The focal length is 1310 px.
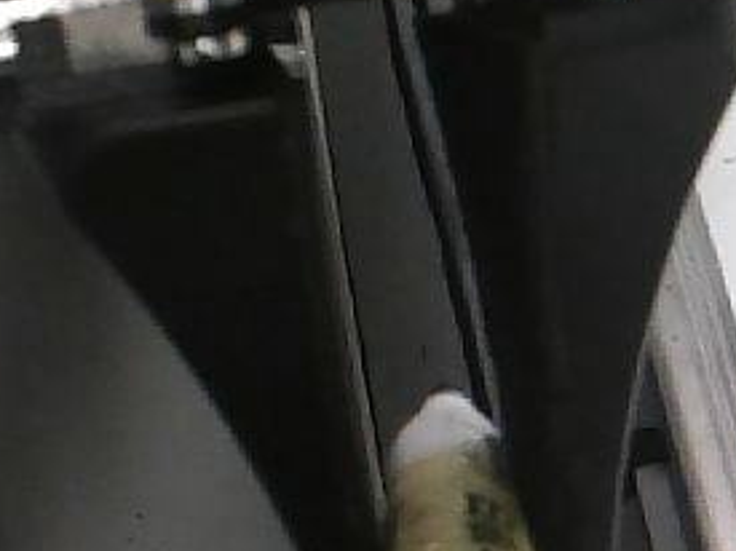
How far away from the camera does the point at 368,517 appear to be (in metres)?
0.13

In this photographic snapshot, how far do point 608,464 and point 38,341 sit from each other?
113.3cm

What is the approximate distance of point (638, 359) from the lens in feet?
0.42

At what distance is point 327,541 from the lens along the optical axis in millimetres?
130

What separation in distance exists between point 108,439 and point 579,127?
3.636 ft

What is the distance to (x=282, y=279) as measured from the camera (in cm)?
11.5

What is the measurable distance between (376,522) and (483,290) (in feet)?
0.09

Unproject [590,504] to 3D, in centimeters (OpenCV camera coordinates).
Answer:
(2.3, 2.3, 13.2)

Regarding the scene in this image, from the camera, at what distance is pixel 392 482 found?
14.0 cm

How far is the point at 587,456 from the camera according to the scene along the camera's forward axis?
13.0 cm

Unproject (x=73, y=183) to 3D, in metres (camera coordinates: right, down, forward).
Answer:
(-0.024, -0.007, 0.110)

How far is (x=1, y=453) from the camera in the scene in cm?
117.4

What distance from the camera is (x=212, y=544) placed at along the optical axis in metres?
1.14

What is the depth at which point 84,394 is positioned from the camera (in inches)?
47.20

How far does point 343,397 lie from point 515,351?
0.02m

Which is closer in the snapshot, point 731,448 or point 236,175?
point 236,175

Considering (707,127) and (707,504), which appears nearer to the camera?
(707,127)

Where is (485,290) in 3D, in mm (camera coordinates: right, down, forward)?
(12, 2, 139)

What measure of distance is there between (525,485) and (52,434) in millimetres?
1097

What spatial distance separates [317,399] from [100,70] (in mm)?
35
